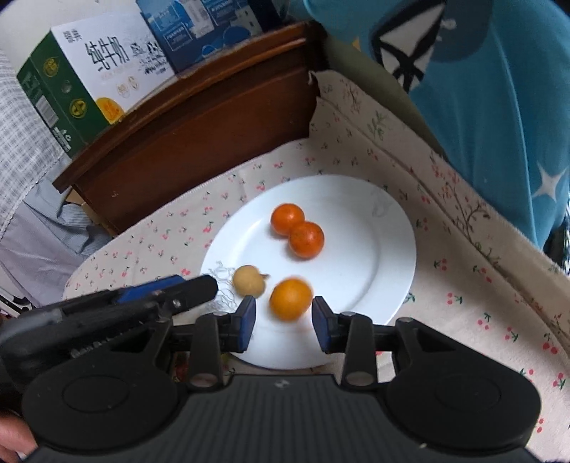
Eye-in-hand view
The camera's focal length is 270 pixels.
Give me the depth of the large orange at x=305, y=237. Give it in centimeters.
I'd estimate 22.6 centimeters.
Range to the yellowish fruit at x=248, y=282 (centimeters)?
The depth is 22.3 centimeters.
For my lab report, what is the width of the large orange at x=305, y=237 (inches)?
Roughly 1.2 inches.
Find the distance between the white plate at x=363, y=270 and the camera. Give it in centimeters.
About 20.9 centimeters.
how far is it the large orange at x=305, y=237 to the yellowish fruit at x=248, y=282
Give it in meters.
Looks like 0.062 meters.
